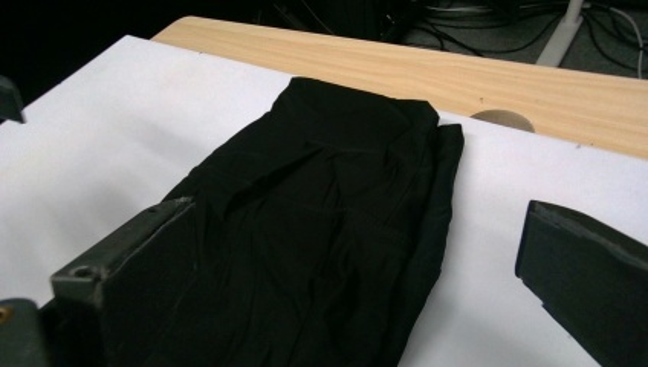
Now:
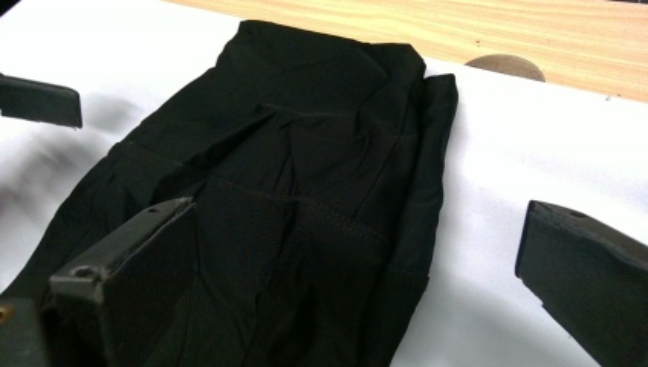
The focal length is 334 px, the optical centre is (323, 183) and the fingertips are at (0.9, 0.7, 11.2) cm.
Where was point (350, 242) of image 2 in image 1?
[383, 240]
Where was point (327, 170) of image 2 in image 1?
[364, 190]
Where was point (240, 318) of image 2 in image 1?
[297, 297]
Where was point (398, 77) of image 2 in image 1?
[417, 125]
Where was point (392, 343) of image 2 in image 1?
[413, 313]
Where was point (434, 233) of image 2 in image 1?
[445, 240]
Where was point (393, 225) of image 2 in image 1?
[414, 231]
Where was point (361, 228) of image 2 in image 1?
[391, 231]
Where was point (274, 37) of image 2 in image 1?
[319, 91]
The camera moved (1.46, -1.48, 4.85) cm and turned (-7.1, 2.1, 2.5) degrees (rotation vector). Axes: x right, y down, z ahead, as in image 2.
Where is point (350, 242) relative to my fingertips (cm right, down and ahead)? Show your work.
In image 1: (383, 240)
Lens distortion: small
With the camera's turn undone = (383, 240) rotated by (7.1, -2.1, -2.5) degrees = (371, 196)
Parallax in y = 196 - 242 = -46 px
Pixels from centre = 196 - 183 = 13 px
Depth = (focal length * move down - pixels from centre * move ahead) / parallax = (334 * (-1.48) - 13 * 4.85) / (-46) = (-494.32 - 63.05) / (-46) = -557.37 / (-46) = 12.1 cm
Right of the camera = (x - centre x) * depth / focal length = (350 - 323) * 12.1 / 334 = 1.0 cm
Down from the camera = (y - centre y) * depth / focal length = (242 - 183) * 12.1 / 334 = 2.1 cm
Offset = (right, down, depth) - fingertips = (1.0, 2.1, 12.1) - (0.9, 0.7, 11.2) = (0.1, 1.4, 0.9) cm
Would closing now pinch that exact spot? maybe
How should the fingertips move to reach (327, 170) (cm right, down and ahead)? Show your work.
In image 1: (364, 190)
Lens distortion: small
With the camera's turn undone = (364, 190) rotated by (7.1, -2.1, -2.5) degrees = (351, 147)
Parallax in x = 351 - 327 = 24 px
Pixels from centre = 351 - 323 = 28 px
Depth = (focal length * move right - pixels from centre * move ahead) / parallax = (334 * 1.46 - 28 * 4.85) / 24 = (487.64 - 135.8) / 24 = 351.84 / 24 = 14.7 cm
Right of the camera = (x - centre x) * depth / focal length = (327 - 323) * 14.7 / 334 = 0.2 cm
Down from the camera = (y - centre y) * depth / focal length = (170 - 183) * 14.7 / 334 = -0.6 cm
Offset = (right, down, depth) - fingertips = (0.2, -0.6, 14.7) - (0.9, 0.7, 11.2) = (-0.7, -1.3, 3.5) cm
Would closing now pinch that exact spot? no
